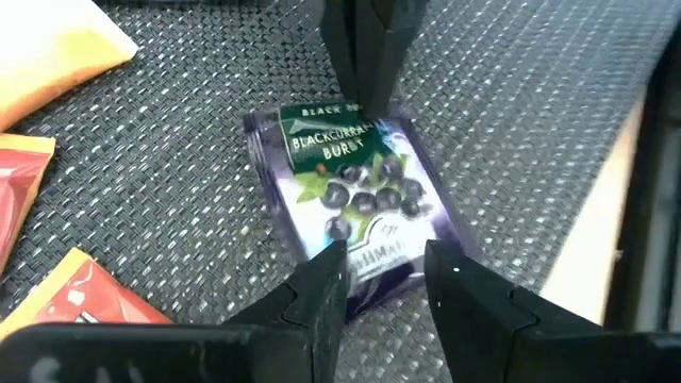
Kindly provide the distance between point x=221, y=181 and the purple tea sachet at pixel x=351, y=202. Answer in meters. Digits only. 0.047
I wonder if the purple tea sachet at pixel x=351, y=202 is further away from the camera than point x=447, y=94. no
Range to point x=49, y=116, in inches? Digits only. 4.8
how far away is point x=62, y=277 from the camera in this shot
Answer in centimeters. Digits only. 10.3
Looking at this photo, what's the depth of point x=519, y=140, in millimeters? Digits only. 153
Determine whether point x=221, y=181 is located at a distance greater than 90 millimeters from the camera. yes
